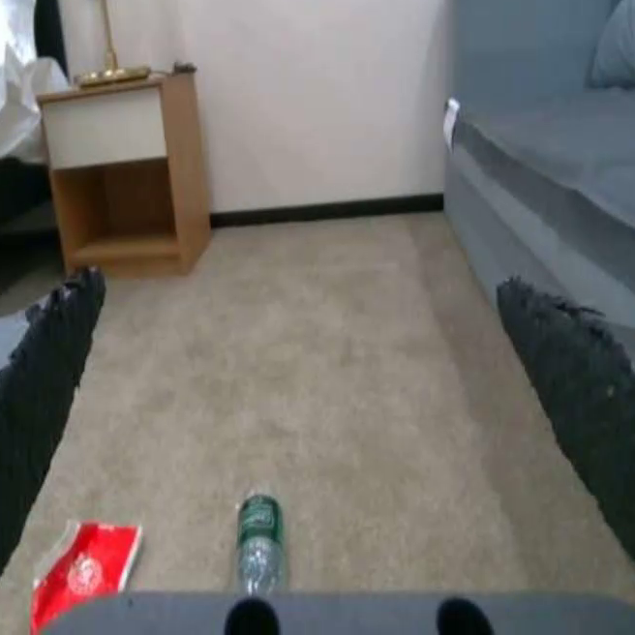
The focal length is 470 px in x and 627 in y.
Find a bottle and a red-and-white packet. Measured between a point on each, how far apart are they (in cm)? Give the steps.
Bottle: pixel (262, 565), depth ≈ 53.6 cm
Red-and-white packet: pixel (88, 565), depth ≈ 57.6 cm
Offset in the image plane ≈ 21.4 cm
Depth offset = 57.6 - 53.6 = 4.0 cm
Total distance = √(offset in the image plane² + depth offset²) = √(21.4² + 4.0²) = 21.8 cm
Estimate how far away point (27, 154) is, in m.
1.334
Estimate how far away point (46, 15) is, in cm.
165.0
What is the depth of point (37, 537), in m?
0.669
